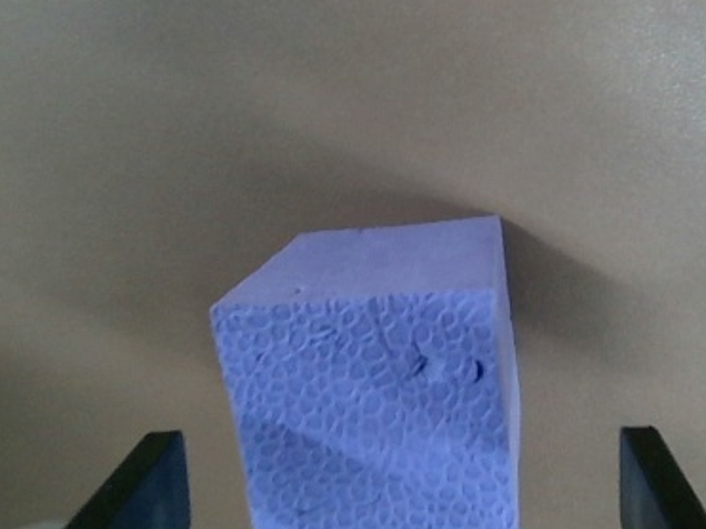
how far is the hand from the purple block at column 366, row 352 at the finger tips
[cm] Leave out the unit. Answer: 2.8
